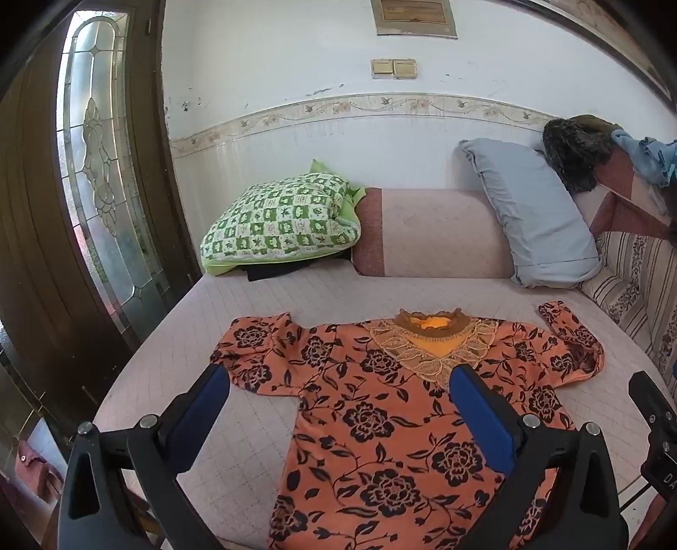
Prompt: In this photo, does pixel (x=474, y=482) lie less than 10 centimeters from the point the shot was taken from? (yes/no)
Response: no

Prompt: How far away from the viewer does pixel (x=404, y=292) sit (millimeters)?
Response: The camera sees pixel (x=404, y=292) at a depth of 726 millimeters.

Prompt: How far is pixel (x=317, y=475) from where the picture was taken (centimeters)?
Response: Relative to the camera, pixel (x=317, y=475) sits at a depth of 28.5 centimeters.

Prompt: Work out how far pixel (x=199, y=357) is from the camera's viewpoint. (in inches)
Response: Pixel (x=199, y=357) appears at a camera distance of 20.1 inches.

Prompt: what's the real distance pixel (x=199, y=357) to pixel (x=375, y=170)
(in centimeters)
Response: The distance separating pixel (x=199, y=357) and pixel (x=375, y=170) is roughly 90.7 centimeters.

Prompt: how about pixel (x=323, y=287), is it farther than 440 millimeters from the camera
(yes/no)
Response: yes

